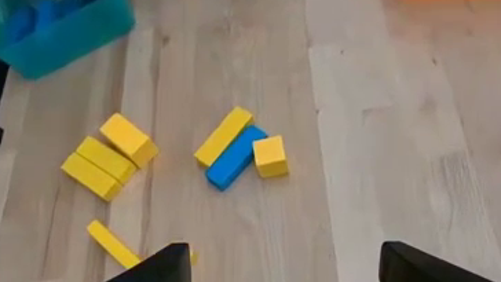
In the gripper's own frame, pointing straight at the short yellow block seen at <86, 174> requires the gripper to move down.
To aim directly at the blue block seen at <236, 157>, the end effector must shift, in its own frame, down.
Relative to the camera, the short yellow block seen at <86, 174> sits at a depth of 49.8 centimetres.
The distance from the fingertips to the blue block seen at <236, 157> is 36.1 centimetres.
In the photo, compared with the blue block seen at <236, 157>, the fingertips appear lower.
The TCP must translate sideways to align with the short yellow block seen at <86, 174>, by 19.0 centimetres to the left.
